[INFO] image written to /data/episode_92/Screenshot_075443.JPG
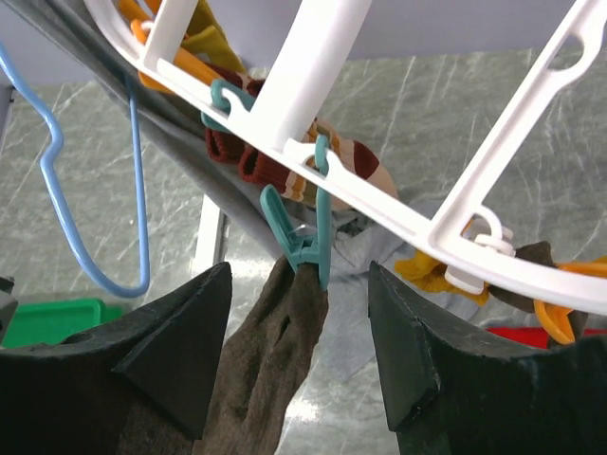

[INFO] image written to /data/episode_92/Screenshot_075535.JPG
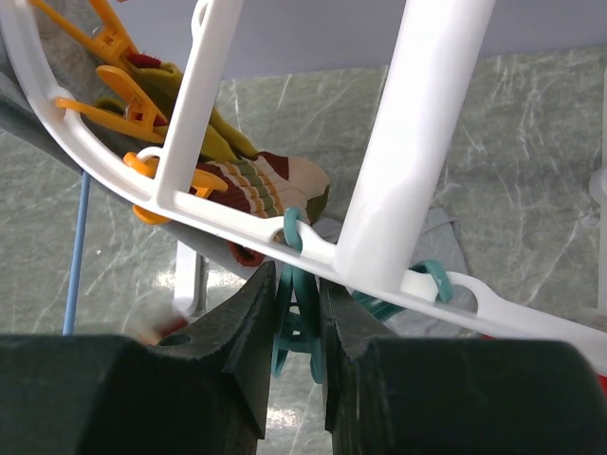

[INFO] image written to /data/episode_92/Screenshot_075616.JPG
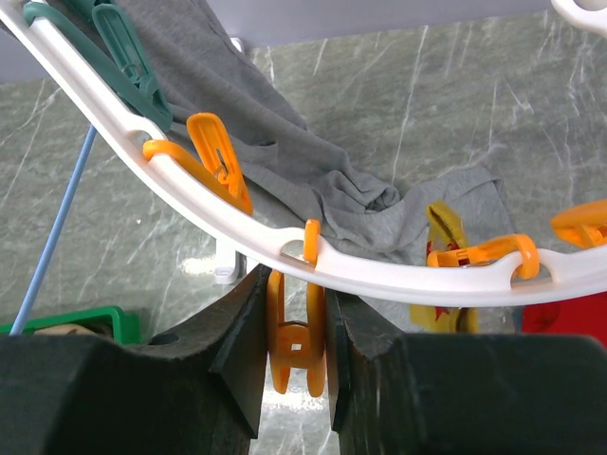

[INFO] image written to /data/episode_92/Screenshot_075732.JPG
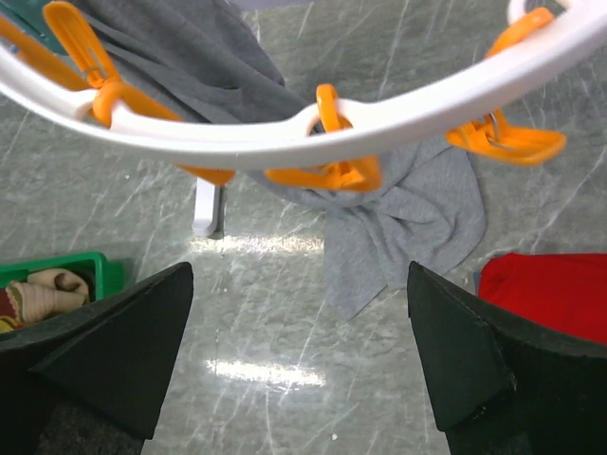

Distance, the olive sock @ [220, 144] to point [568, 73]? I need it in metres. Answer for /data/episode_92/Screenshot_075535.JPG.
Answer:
Estimated: 0.542 meters.
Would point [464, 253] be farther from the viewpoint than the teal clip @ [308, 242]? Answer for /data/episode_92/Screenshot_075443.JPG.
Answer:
No
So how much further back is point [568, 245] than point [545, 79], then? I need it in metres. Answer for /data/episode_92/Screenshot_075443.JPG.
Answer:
By about 0.361 meters.
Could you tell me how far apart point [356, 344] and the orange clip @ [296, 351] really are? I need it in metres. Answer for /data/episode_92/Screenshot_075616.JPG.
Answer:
About 0.058 meters apart.
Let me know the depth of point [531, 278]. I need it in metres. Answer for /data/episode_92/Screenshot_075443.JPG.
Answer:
I'd say 0.107 meters.
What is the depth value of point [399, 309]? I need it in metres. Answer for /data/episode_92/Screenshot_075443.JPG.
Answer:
It's about 0.095 meters away.
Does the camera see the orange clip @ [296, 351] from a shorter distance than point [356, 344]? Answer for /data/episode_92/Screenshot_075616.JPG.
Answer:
No
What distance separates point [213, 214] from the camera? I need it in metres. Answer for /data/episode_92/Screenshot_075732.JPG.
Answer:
The camera is 0.546 meters from point [213, 214].
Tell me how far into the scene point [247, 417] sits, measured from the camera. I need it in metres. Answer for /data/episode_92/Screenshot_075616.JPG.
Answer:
0.091 meters or so.
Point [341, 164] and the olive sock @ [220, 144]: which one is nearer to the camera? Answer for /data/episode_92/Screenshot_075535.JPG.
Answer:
The olive sock @ [220, 144] is in front.
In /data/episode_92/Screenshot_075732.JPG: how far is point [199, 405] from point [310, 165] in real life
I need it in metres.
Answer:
About 0.538 meters.
